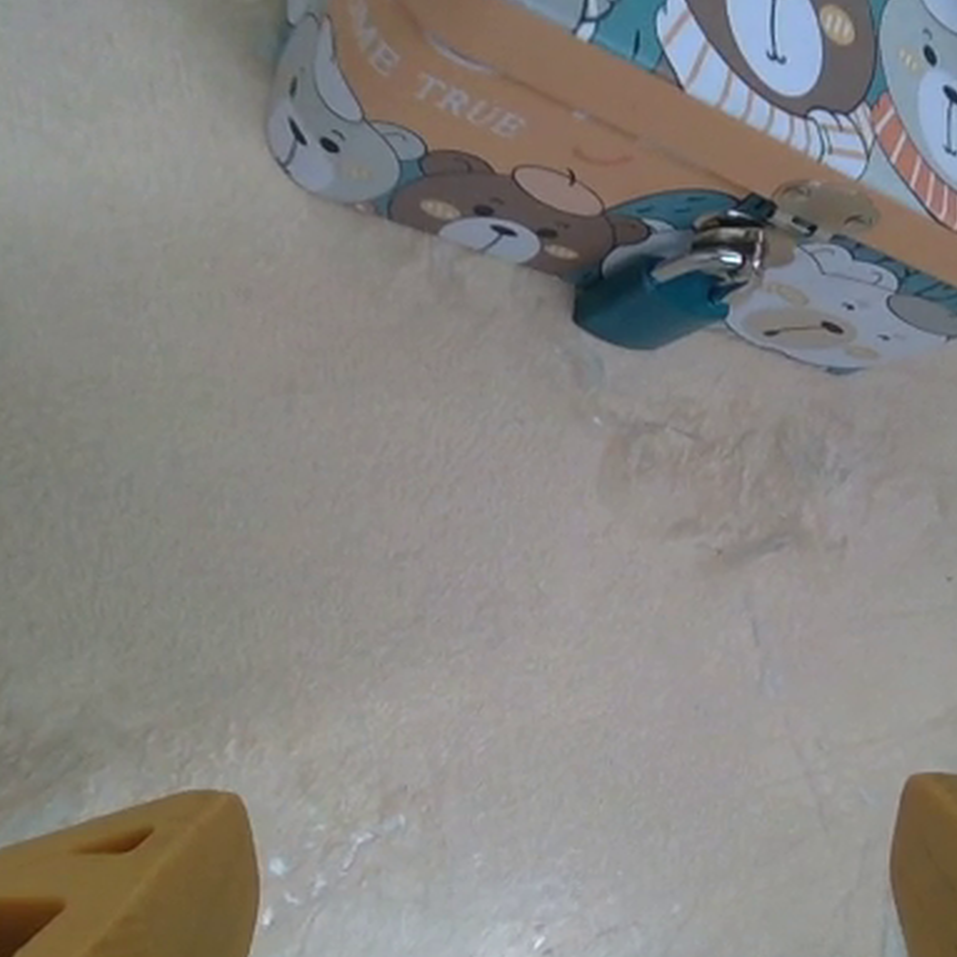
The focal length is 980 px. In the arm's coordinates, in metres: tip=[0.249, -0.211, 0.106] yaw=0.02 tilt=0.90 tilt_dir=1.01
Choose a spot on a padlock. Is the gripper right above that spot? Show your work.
Padlock: at (648, 306)
Where the gripper would land: (265, 777)
Offset right in the image ≈ 0.067 m
Offset up in the image ≈ 0.097 m
Image right, in the arm's axes = (cos(yaw), sin(yaw)) = (cos(0.02), sin(0.02)) = (1.000, 0.020)
Image up, in the arm's axes = (-sin(yaw), cos(yaw)) = (-0.020, 1.000)
Move = offset right * image right + offset up * image up = 0.067 * (1.000, 0.020) + 0.097 * (-0.020, 1.000) = (0.065, 0.098) m
Goal = tip + move = (0.249, -0.211) + (0.065, 0.098) = (0.314, -0.113) m
Distance to move = sqrt(0.065^2 + 0.098^2) = 0.118 m
Lined up (within 0.02 m)? 0.118 >= 0.02, so no
